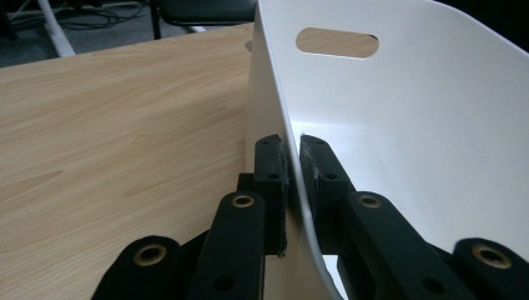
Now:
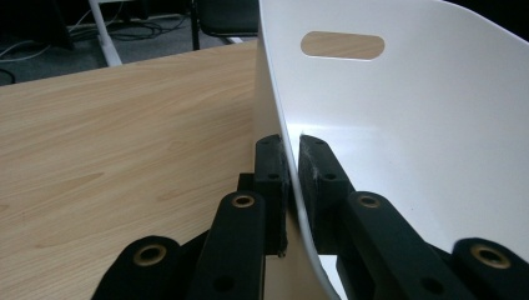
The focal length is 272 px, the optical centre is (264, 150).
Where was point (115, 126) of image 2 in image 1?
[73, 121]
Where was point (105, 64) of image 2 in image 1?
[55, 55]
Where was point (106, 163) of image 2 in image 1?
[65, 160]
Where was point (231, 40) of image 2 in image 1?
[194, 29]
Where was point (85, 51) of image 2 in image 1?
[31, 41]
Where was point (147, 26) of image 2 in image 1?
[102, 15]
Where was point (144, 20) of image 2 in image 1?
[97, 8]
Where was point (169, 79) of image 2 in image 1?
[129, 70]
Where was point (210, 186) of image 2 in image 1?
[179, 178]
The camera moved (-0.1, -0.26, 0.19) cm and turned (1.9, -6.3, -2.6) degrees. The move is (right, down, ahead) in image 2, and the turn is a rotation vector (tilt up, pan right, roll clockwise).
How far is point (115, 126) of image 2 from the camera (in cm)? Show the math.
Same point in image 1: (73, 121)
Lens distortion: small
Corrected for the turn = (73, 121) rotated by (-1.9, 6.3, 2.6) degrees = (116, 124)
Shift in y = 124 - 126 = -2 px, too small to triangulate
Estimated depth ~ 30.1 cm
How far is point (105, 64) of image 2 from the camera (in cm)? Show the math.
Same point in image 1: (55, 55)
Lens distortion: small
Corrected for the turn = (55, 55) rotated by (-1.9, 6.3, 2.6) degrees = (105, 63)
Shift in y = 63 - 64 = -1 px, too small to triangulate
Estimated depth ~ 149.1 cm
